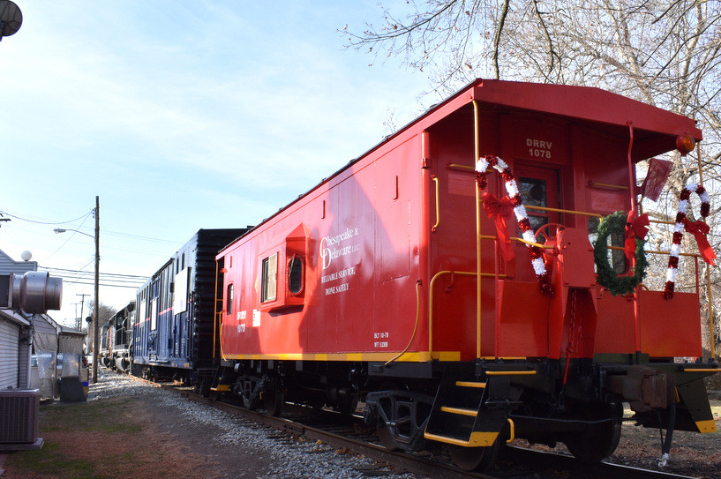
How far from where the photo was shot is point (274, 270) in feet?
32.1

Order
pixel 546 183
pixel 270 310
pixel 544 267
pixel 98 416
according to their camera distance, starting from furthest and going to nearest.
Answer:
pixel 98 416 > pixel 270 310 > pixel 546 183 > pixel 544 267

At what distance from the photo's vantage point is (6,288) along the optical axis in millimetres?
8108

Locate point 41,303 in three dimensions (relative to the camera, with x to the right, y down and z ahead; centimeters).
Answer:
(-466, 93, 905)

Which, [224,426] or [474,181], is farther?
[224,426]

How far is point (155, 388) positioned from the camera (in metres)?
20.9

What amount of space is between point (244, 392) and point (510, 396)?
7.91m

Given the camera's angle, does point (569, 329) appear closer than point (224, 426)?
Yes

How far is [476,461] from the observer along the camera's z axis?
589 centimetres

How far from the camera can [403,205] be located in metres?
6.40

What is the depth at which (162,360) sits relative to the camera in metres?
19.2

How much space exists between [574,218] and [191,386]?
17.1 meters

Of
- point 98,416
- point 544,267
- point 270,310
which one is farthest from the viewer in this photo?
point 98,416

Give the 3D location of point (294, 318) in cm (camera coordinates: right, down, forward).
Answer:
(-97, 115, 906)

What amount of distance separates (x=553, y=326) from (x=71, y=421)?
1046 centimetres

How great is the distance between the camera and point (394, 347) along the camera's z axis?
6.28 metres

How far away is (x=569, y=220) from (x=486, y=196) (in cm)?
162

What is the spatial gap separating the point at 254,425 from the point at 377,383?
403cm

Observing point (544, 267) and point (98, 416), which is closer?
point (544, 267)

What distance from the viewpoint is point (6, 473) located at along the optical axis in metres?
7.12

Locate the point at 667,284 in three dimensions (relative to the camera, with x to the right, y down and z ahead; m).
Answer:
(3.03, 0.44, 6.10)

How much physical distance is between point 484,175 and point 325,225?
331 cm

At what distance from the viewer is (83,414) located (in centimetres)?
1358
